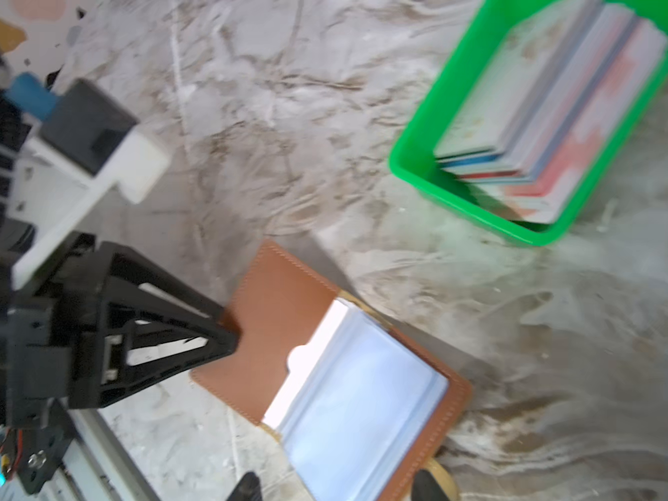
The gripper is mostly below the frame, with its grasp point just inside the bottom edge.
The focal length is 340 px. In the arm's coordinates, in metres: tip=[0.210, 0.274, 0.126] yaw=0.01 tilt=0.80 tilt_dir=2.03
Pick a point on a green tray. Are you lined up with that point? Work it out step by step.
Green tray: pixel (452, 196)
Spot straight below the gripper: (406, 440)
Error right in the image ≈ 0.034 m
Error up in the image ≈ 0.114 m
Image right, in the arm's axes = (cos(yaw), sin(yaw)) = (cos(0.01), sin(0.01)) = (1.000, 0.010)
Image up, in the arm's axes = (-sin(yaw), cos(yaw)) = (-0.010, 1.000)
Move = error right × image right + error up × image up = 0.034 × (1.000, 0.010) + 0.114 × (-0.010, 1.000) = (0.033, 0.114) m
Goal = tip + move = (0.210, 0.274) + (0.033, 0.114) = (0.243, 0.388) m
Length of the move = √(0.033² + 0.114²) = 0.119 m
Lined up (within 0.02 m)? 0.119 ≥ 0.02, so no
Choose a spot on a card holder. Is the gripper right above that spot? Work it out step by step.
Card holder: pixel (282, 299)
Spot straight below the gripper: (406, 440)
Error right in the image ≈ -0.077 m
Error up in the image ≈ 0.079 m
Image right, in the arm's axes = (cos(yaw), sin(yaw)) = (cos(0.01), sin(0.01)) = (1.000, 0.010)
Image up, in the arm's axes = (-sin(yaw), cos(yaw)) = (-0.010, 1.000)
Move = error right × image right + error up × image up = -0.077 × (1.000, 0.010) + 0.079 × (-0.010, 1.000) = (-0.078, 0.078) m
Goal = tip + move = (0.210, 0.274) + (-0.078, 0.078) = (0.132, 0.352) m
Length of the move = √((-0.078)² + 0.078²) = 0.110 m
Lined up (within 0.02 m)? 0.110 ≥ 0.02, so no
